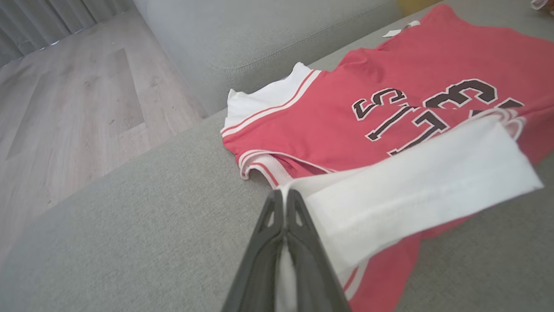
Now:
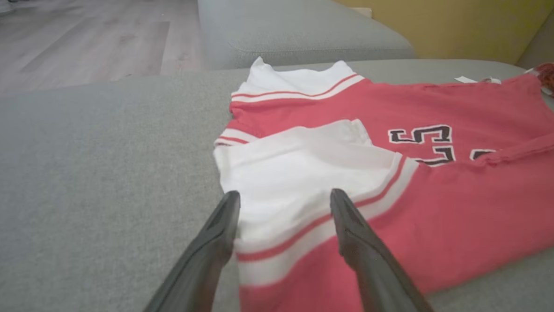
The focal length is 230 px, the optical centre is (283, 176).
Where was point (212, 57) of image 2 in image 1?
[196, 81]
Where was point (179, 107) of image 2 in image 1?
[229, 179]
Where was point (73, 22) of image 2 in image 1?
[31, 84]
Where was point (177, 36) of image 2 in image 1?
[139, 61]
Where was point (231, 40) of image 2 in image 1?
[213, 61]
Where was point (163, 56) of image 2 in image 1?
[135, 88]
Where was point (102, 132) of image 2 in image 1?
[176, 236]
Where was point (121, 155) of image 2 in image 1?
[213, 257]
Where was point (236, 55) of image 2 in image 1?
[226, 76]
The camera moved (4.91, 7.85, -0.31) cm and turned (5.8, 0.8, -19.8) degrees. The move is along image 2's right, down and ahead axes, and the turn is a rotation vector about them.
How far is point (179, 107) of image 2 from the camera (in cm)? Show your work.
Same point in image 1: (229, 179)
Lens distortion: small
With the camera's turn undone = (229, 179) rotated by (-5.8, -0.8, 19.8) degrees = (224, 183)
Disparity in y = 183 - 107 = 76 px
Pixels from centre = 183 - 176 = 7 px
Depth = (focal length * move down - pixels from centre * move ahead) / disparity = (230 * 7.85 - 7 * (-0.31)) / 76 = (1805.5 - (-2.17)) / 76 = 1807.67 / 76 = 23.8 cm
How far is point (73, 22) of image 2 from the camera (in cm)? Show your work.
Same point in image 1: (31, 84)
Lens distortion: too large to triangulate
Estimated depth ~ 174.7 cm
